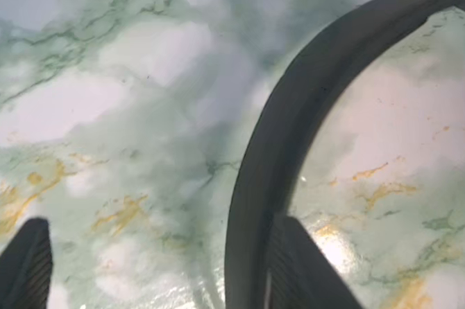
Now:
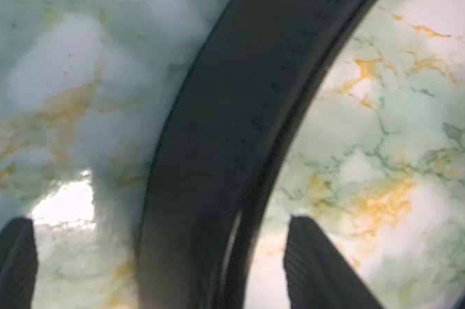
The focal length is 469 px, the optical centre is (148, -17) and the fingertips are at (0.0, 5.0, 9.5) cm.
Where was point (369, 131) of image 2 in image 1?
[355, 267]
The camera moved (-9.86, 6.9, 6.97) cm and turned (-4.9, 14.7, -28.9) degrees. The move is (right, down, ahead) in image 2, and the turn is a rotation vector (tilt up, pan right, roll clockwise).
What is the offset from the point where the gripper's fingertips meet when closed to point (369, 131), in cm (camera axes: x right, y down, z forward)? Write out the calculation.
In image 1: (355, 267)
Lens distortion: small
With the camera's turn undone = (355, 267) rotated by (4.9, -14.7, 28.9) degrees = (86, 237)
Parallax in x = 86 - 369 = -283 px
Pixels from centre = 86 - 148 = -62 px
Depth = (focal length × move right - pixels from centre × move ahead) / parallax = (469 × (-9.86) - (-62) × 6.97) / (-283) = (-4624.34 - (-432.14)) / (-283) = -4192.2 / (-283) = 14.8 cm
Right of the camera ≈ 7.0 cm
Down from the camera ≈ 4.4 cm
From the fingertips = (right, down, depth) - fingertips = (7.0, 4.4, 14.8) - (0.0, 5.0, 9.5) = (7.0, -0.6, 5.3) cm
Is that point where the fingertips would close? no
